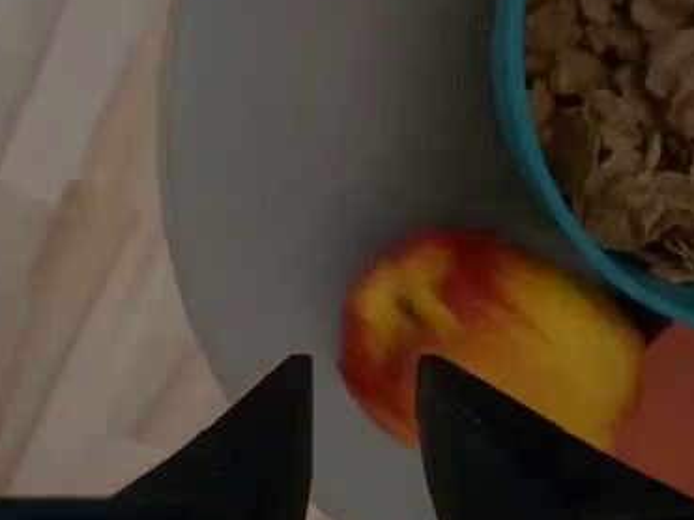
From the camera, how far is the surface at <636, 442>?
(a) 4.2 inches (b) 8.9 inches
(b) 8.9 inches
For the surface at <12, 431> and the surface at <627, 345>, which is farther from the camera?
(a) the surface at <12, 431> (b) the surface at <627, 345>
(a) the surface at <12, 431>
Depth estimate for the surface at <547, 431>, please.
(a) 1.7 inches (b) 3.0 inches (c) 0.6 inches (d) 1.0 inches
(b) 3.0 inches
Roughly how far is the surface at <547, 431> from the surface at <281, 202> in the actual scene?
(a) 2.8 inches (b) 5.8 inches
(b) 5.8 inches
Q: distance between the surface at <636, 442> and the surface at <12, 431>?
(a) 32.2 inches (b) 17.2 inches (c) 4.9 inches (d) 9.2 inches
(d) 9.2 inches
